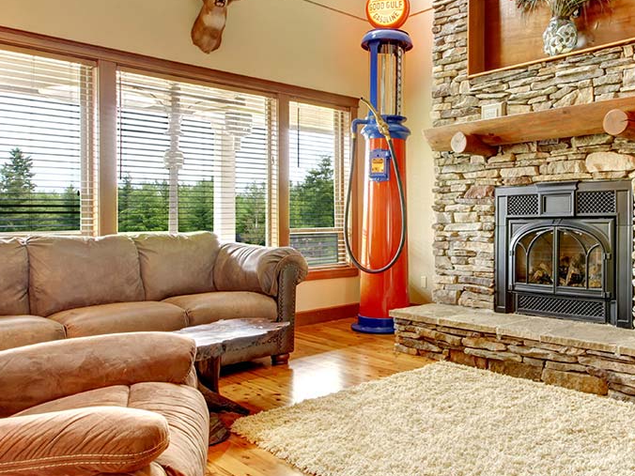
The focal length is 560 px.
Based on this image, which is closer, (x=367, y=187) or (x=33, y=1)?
(x=33, y=1)

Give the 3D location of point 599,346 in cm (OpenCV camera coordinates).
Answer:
(157, 61, 292)

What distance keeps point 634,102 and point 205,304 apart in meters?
2.91

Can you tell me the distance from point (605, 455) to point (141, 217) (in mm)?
3618

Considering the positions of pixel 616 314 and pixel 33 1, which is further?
pixel 33 1

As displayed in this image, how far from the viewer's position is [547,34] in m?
3.71

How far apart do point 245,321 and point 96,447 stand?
207cm

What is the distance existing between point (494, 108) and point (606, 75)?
879mm

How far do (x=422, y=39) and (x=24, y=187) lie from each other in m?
3.49

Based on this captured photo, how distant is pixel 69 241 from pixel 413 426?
2.56m

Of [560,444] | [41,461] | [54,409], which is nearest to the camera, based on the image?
[41,461]

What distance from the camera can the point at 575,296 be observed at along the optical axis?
357 cm

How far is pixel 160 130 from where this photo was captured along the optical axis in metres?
4.67

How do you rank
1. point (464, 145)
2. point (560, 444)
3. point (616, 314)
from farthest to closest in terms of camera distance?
1. point (464, 145)
2. point (616, 314)
3. point (560, 444)

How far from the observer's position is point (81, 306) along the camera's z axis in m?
3.79

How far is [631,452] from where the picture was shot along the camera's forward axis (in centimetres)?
214

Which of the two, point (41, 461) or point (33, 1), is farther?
point (33, 1)

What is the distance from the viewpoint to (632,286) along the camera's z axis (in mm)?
3230

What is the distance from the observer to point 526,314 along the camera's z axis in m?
3.88

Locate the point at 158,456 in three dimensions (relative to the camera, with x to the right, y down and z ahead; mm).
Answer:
(-292, 419, 1171)

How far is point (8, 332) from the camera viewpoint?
10.3 ft

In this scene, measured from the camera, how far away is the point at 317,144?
5478 millimetres

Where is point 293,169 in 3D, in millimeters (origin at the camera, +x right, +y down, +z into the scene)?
(-186, -639, 5321)
